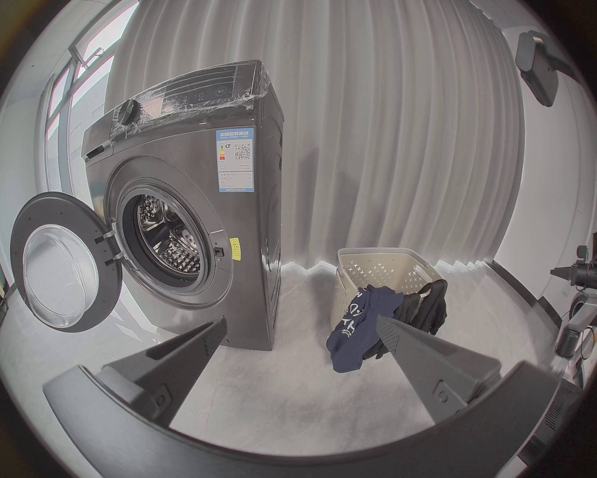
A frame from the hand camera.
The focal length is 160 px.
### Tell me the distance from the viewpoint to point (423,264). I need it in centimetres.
around 56.2 centimetres

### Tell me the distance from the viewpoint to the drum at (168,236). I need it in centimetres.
around 62.0 centimetres

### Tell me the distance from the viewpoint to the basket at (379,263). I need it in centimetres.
around 66.1 centimetres

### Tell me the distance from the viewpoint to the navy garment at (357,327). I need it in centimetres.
around 40.8 centimetres

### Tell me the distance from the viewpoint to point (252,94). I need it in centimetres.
around 19.6 centimetres

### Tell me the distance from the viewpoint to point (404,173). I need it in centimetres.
around 79.1 centimetres

